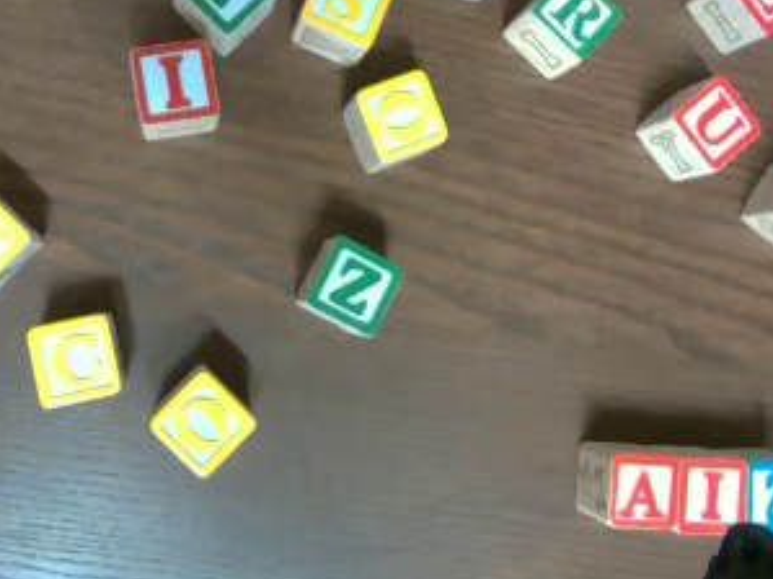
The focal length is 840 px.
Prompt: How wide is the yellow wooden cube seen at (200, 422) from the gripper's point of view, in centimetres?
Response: Roughly 3.1 centimetres

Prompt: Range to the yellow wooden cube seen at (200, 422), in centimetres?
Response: Roughly 31.4 centimetres

